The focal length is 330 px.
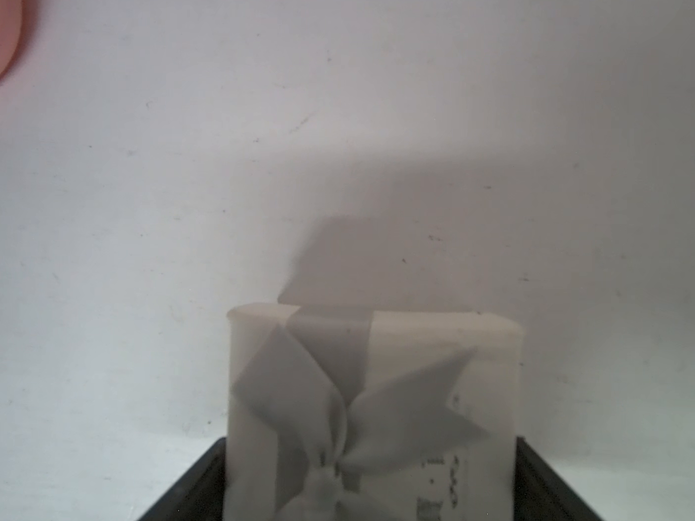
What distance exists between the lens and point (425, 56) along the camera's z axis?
116 mm

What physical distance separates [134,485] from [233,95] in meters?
0.132

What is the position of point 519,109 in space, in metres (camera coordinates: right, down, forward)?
(0.060, -0.049, 0.113)

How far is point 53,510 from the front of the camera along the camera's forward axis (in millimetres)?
124

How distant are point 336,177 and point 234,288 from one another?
5.1 cm

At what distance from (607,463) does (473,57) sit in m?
0.138

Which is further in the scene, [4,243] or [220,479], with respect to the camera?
[4,243]

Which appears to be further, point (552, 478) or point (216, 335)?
point (216, 335)

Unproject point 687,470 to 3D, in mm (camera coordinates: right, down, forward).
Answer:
(115, 66, 105)

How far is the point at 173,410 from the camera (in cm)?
12.1

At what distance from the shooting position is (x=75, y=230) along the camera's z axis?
0.125m

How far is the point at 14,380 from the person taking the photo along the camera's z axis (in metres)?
0.126

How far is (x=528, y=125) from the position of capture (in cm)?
11.2

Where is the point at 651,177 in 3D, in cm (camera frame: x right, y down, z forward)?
(10.4, -2.6, 10.8)

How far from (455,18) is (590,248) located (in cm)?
8.8

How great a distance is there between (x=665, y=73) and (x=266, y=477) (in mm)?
169

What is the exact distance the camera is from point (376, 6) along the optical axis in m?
0.118

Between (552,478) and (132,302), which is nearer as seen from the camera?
(552,478)

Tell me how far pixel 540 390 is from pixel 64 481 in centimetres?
16.9

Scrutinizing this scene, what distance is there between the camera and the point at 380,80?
11.7 centimetres

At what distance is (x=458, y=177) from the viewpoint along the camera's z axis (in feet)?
0.374
